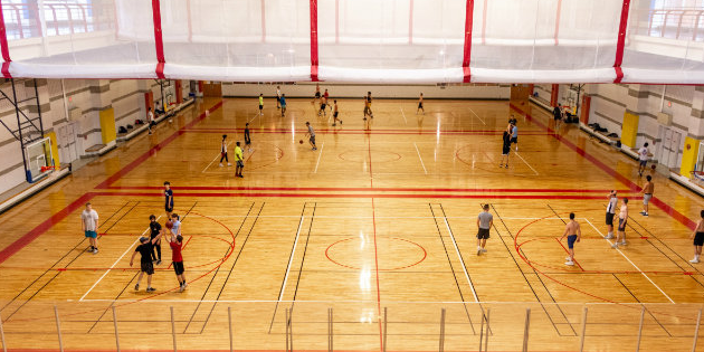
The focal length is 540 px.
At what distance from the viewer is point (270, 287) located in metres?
13.5

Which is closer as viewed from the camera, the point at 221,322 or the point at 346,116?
the point at 221,322

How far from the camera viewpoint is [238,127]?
31.6m

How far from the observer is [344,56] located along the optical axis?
9142mm

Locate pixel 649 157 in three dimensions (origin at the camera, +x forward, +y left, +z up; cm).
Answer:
(2442, -1364, 87)

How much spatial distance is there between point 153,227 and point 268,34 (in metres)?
7.94

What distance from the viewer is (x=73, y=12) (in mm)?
9484

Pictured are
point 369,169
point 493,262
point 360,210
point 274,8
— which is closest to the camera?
point 274,8

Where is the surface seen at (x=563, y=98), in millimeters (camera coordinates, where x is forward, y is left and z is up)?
(36028, -14222, 5174)

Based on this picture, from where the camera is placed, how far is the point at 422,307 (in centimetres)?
1007

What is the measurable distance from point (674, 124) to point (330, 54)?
780 inches

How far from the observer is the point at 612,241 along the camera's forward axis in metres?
16.2

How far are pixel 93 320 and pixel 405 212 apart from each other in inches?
431

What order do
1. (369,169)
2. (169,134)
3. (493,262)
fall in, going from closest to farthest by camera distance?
(493,262) < (369,169) < (169,134)

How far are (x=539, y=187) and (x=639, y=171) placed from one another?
5.33 metres

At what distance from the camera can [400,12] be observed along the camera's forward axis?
887 cm

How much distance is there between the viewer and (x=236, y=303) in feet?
32.1

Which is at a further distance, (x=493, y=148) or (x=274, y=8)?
(x=493, y=148)

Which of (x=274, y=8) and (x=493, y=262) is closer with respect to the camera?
(x=274, y=8)

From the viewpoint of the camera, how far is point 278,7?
8880 millimetres

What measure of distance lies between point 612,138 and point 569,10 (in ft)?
70.9

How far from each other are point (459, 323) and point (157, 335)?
5.56m

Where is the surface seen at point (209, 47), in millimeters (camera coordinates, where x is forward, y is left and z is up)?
(9128, 2362, 2133)
